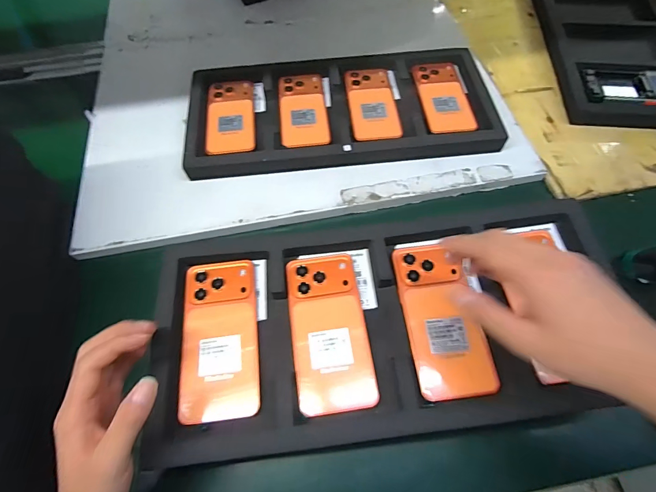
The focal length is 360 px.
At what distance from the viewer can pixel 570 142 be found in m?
0.582

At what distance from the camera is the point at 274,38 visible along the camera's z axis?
72.1 cm

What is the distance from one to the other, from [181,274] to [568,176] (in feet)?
1.853

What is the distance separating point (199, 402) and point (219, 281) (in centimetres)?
12.3

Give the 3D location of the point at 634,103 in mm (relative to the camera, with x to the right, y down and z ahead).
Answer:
(505, -235, 589)

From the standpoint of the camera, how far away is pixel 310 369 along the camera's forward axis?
0.356 metres

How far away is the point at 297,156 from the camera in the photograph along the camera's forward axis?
0.521 m

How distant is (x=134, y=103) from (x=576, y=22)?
83.0 cm

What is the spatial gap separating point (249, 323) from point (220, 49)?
1.918 ft

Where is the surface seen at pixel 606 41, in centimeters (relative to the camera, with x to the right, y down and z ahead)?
(50.7, -37.1, 65.1)

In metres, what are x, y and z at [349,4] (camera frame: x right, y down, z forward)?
(0.044, -0.509, 0.754)

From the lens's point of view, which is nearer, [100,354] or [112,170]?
[100,354]

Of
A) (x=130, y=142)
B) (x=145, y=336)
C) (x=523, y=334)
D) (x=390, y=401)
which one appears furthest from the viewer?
(x=130, y=142)

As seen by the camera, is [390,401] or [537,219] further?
[537,219]

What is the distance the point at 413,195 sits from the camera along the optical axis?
52.3 centimetres

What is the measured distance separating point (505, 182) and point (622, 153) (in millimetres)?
211

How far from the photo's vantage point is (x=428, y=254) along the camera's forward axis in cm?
40.1

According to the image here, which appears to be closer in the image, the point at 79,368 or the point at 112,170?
the point at 79,368

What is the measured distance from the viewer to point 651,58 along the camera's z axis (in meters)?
0.623

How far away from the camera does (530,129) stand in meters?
0.599

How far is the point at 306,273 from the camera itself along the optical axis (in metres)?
0.399

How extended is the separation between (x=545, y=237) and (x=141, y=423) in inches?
17.53

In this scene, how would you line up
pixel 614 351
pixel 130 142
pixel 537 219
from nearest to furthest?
pixel 614 351 < pixel 537 219 < pixel 130 142
